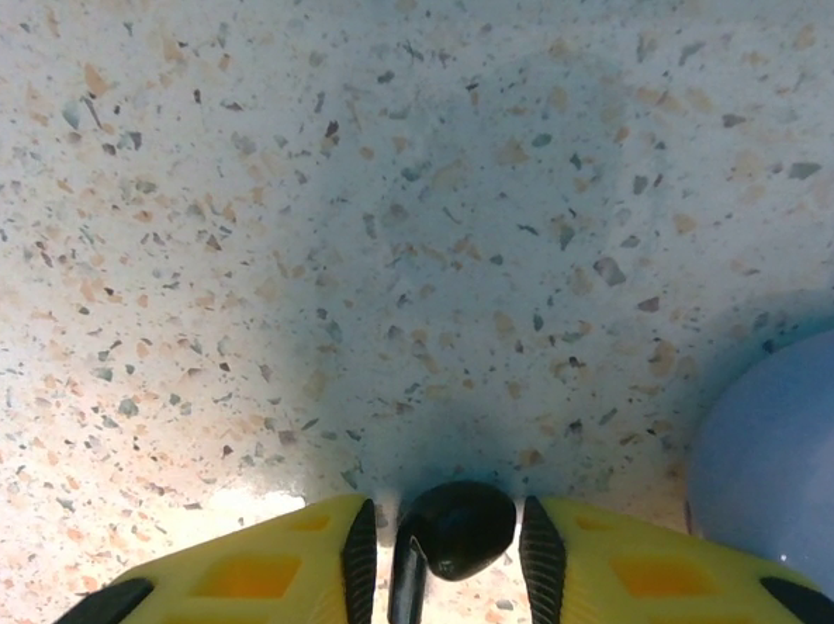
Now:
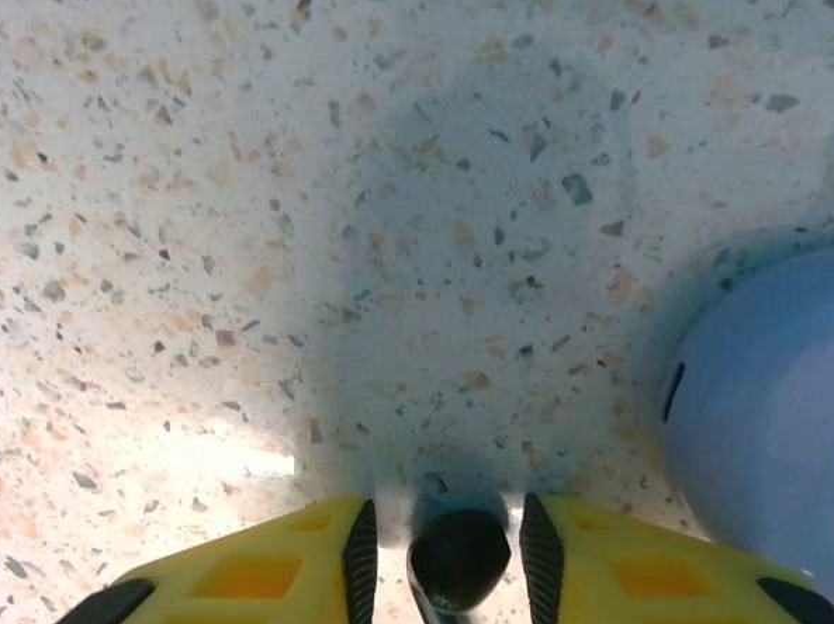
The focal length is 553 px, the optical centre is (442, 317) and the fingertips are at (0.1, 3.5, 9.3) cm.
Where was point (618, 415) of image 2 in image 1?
[670, 479]
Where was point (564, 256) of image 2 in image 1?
[604, 335]
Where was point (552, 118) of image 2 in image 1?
[577, 208]
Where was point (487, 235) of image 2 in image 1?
[526, 322]
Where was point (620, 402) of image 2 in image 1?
[673, 467]
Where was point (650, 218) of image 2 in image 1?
[685, 291]
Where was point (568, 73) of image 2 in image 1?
[589, 165]
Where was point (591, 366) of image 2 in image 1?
[641, 434]
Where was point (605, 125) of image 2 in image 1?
[630, 209]
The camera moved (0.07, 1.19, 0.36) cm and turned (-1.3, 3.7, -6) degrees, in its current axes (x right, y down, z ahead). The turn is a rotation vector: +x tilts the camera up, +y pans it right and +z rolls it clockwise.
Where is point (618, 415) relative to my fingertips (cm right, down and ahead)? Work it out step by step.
Same point in image 1: (670, 479)
Lens distortion: small
Without the rotation = (670, 479) rotated by (1.3, -3.7, 6) degrees = (611, 482)
Shift in y = 482 - 415 = 67 px
Pixels from centre = 482 - 317 = 165 px
Depth = (focal length × move down - pixels from centre × move ahead) / shift = (553 × 1.19 - 165 × 0.36) / 67 = (658.07 - 59.4) / 67 = 598.67 / 67 = 8.9 cm
Right of the camera = (x - centre x) × depth / focal length = (618 - 442) × 8.9 / 553 = 2.8 cm
Down from the camera = (y - centre y) × depth / focal length = (415 - 317) × 8.9 / 553 = 1.6 cm
Offset = (right, down, depth) - fingertips = (2.8, 1.6, 8.9) - (0.1, 3.5, 9.3) = (2.7, -1.9, -0.4) cm
Would closing now pinch that exact spot? maybe
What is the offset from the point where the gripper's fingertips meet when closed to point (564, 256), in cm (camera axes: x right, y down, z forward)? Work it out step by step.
Same point in image 1: (604, 335)
Lens distortion: small
Without the rotation = (604, 335) rotated by (1.3, -3.7, 6) degrees = (564, 337)
Shift in y = 337 - 256 = 81 px
Pixels from centre = 337 - 317 = 20 px
Depth = (focal length × move down - pixels from centre × move ahead) / shift = (553 × 1.19 - 20 × 0.36) / 81 = (658.07 - 7.2) / 81 = 650.87 / 81 = 8.0 cm
Right of the camera = (x - centre x) × depth / focal length = (564 - 442) × 8.0 / 553 = 1.8 cm
Down from the camera = (y - centre y) × depth / focal length = (256 - 317) × 8.0 / 553 = -0.9 cm
Offset = (right, down, depth) - fingertips = (1.8, -0.9, 8.0) - (0.1, 3.5, 9.3) = (1.7, -4.4, -1.3) cm
Would closing now pinch that exact spot? no
